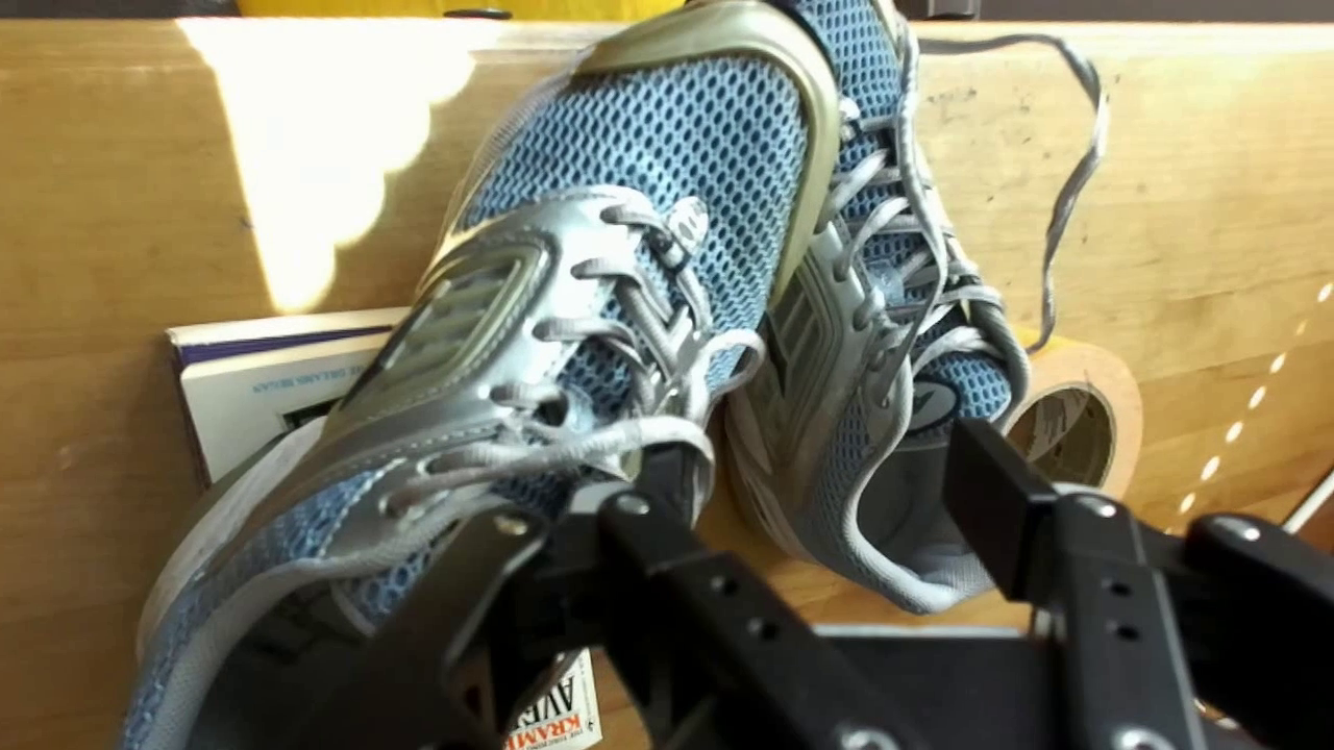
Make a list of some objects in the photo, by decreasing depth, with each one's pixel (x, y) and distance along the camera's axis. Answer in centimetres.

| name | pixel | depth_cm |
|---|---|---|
| masking tape roll | [1080, 420] | 39.1 |
| white book | [236, 405] | 22.6 |

